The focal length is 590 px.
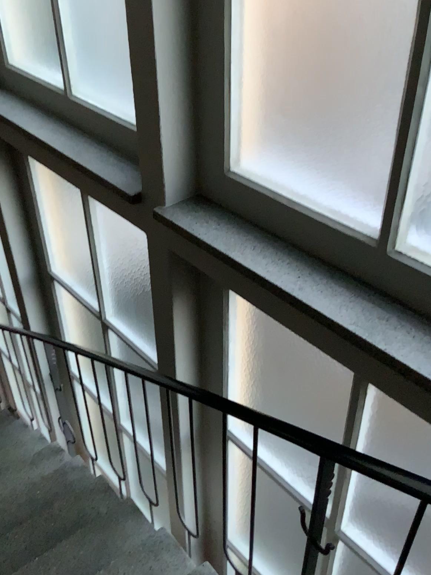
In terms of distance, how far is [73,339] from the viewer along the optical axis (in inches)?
145

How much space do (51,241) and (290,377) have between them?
2.02m

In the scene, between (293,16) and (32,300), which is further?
(32,300)

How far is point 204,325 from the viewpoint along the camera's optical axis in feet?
7.92

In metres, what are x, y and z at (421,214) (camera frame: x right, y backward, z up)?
(0.51, -1.48, 0.18)

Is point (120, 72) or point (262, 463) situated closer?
point (120, 72)

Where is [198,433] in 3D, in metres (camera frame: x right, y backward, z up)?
(-0.08, -2.81, -0.68)

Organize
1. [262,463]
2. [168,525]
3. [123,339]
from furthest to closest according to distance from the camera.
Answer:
[123,339]
[168,525]
[262,463]

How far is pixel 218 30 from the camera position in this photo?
169cm

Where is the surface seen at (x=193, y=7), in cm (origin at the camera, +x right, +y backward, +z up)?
(-6, -167, 81)

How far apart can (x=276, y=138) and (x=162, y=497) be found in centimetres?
192

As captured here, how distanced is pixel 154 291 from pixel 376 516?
1.13 metres

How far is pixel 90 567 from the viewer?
2480 mm

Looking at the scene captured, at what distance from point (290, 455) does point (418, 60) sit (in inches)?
67.0

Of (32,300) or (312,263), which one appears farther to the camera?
(32,300)

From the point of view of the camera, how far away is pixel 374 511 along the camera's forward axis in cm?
215

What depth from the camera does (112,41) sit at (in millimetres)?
2214

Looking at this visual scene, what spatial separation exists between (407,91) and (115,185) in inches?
47.6

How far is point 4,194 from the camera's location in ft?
11.2

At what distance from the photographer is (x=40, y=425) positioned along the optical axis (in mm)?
3980

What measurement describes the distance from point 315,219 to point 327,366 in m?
0.56

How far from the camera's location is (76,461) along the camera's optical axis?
11.4 feet

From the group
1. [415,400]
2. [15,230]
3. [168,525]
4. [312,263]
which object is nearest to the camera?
[415,400]
